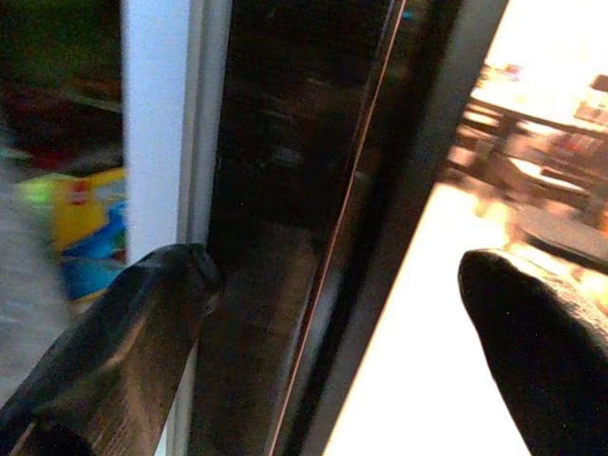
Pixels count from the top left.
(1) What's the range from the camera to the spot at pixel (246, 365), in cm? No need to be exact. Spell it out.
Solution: Eleven centimetres.
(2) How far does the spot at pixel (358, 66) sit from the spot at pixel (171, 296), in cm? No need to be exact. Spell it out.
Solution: Six centimetres.
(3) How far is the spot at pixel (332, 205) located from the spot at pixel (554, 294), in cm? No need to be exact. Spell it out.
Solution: Five centimetres.
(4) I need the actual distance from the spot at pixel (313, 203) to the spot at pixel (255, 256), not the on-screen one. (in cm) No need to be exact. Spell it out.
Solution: Two centimetres.
